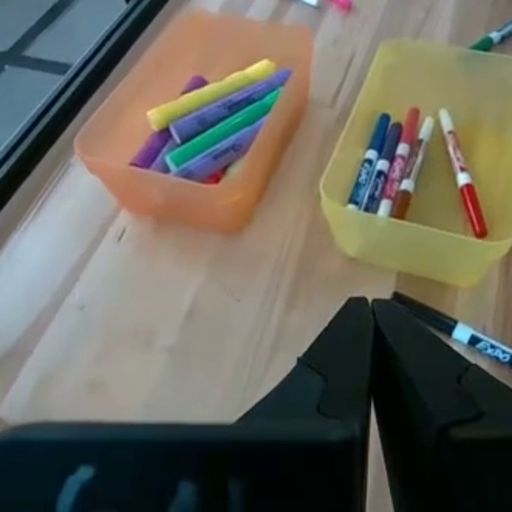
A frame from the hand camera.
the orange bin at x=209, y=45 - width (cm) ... 14.0
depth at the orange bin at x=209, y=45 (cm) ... 46.1
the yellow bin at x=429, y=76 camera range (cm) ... 42.7
